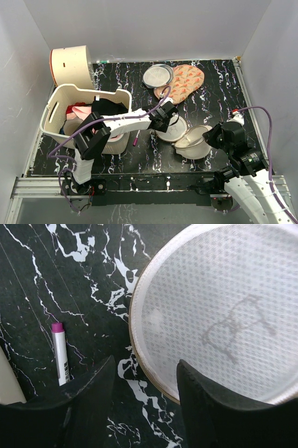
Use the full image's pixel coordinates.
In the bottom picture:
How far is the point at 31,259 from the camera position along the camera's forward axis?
0.557ft

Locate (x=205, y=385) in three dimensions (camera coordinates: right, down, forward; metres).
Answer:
(0.026, 0.023, 0.092)

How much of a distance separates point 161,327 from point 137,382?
0.06 m

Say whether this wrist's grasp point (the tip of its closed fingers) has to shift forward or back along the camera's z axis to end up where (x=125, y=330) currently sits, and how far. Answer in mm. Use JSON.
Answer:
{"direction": "forward", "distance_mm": 31}

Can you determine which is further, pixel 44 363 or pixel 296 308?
pixel 44 363

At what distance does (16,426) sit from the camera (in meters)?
0.05

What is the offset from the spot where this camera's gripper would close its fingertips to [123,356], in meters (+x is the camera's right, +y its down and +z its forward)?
(-0.020, -0.001, 0.038)

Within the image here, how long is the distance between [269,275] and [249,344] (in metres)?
0.06

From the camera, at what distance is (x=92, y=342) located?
0.609 ft

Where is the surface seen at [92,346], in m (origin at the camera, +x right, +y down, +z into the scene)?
(-0.053, 0.010, 0.187)

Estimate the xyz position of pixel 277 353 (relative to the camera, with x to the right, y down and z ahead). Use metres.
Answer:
(0.102, 0.014, 0.159)

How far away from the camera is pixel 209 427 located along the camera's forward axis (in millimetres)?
72

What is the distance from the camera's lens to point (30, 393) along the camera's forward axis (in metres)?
0.21

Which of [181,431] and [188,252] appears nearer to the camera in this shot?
[188,252]

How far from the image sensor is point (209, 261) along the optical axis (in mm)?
152

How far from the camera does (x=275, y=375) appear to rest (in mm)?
161

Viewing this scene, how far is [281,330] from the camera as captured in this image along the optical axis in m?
0.15

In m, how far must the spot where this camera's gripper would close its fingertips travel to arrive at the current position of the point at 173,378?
0.04

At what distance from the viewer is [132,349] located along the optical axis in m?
0.18

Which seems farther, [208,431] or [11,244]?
[11,244]

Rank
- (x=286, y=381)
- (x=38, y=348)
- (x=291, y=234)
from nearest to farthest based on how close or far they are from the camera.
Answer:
1. (x=291, y=234)
2. (x=286, y=381)
3. (x=38, y=348)

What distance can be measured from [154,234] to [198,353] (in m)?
0.10

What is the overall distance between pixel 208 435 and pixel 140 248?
14.0 cm

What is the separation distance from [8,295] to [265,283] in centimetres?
21.6

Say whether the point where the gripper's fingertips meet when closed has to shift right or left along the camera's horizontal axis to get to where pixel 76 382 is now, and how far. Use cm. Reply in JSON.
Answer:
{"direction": "left", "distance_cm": 3.2}

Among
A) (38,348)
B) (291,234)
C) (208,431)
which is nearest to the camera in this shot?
(208,431)

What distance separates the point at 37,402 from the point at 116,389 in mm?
133
